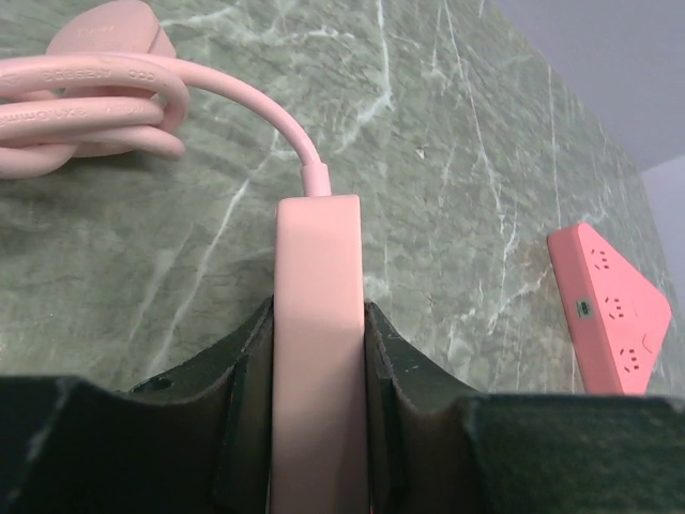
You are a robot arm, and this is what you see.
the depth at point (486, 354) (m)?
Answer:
It's 0.263m away.
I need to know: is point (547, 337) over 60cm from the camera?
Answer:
No.
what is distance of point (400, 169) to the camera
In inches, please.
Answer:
I'd say 10.3in.
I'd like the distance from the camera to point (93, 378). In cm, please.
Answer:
Depth: 12.5cm.
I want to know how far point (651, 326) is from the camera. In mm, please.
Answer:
Its depth is about 359mm.
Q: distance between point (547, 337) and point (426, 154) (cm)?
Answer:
Close to 17.1cm.
